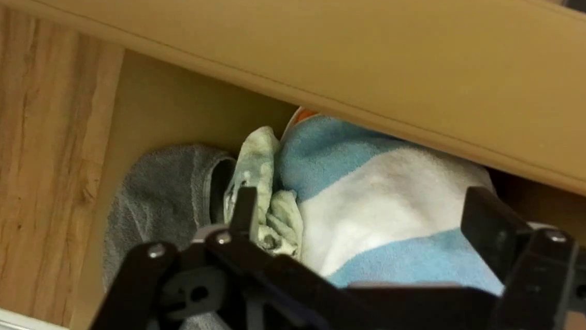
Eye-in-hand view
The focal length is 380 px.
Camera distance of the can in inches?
I can't find the can in this picture.

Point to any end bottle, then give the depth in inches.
I don't see any end bottle in this image.

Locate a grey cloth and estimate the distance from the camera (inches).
(x=162, y=195), 17.6 inches

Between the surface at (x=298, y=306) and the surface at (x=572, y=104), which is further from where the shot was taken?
the surface at (x=572, y=104)

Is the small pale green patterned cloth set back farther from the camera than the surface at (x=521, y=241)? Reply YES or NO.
YES

